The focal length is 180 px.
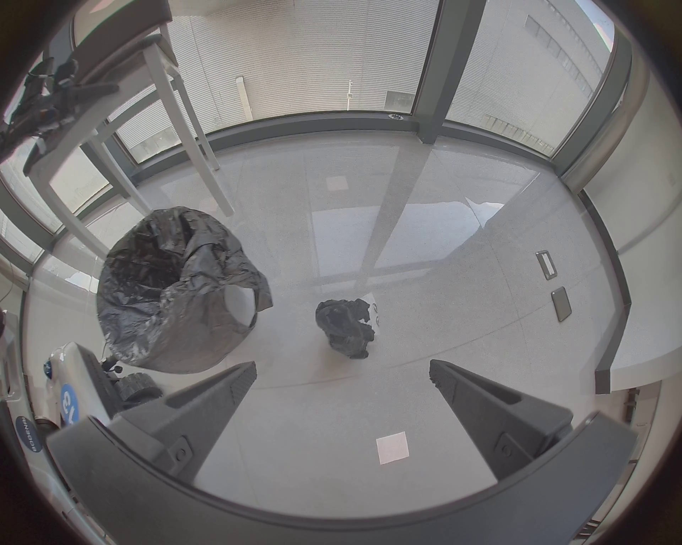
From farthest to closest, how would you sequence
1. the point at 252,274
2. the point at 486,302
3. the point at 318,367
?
the point at 486,302 → the point at 318,367 → the point at 252,274

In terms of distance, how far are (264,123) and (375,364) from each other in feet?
3.074

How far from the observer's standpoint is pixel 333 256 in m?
0.451

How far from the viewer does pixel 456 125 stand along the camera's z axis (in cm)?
68.9

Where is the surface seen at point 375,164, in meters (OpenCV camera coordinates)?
(0.121, -0.386, 0.594)

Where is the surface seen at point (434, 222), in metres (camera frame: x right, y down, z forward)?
(0.278, -0.150, 0.505)

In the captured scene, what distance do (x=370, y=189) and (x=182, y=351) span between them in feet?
1.923

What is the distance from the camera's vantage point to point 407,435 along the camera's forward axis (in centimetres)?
30.0

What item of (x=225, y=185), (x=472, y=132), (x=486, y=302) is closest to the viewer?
(x=486, y=302)

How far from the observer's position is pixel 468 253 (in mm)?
470

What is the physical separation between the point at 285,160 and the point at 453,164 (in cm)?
68.4

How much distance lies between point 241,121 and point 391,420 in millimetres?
1143

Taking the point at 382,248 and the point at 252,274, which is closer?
the point at 252,274

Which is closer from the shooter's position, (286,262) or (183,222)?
(183,222)

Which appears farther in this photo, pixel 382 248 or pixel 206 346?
pixel 382 248

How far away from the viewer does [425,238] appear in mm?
481

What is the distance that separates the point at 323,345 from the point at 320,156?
625 mm

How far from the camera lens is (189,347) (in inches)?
6.40

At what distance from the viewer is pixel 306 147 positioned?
62.6 cm

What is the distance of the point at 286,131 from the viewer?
2.062ft

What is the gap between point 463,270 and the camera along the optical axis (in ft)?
1.470

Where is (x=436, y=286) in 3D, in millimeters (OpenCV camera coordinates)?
(237, 36, 429)

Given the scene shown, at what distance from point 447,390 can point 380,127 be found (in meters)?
0.927
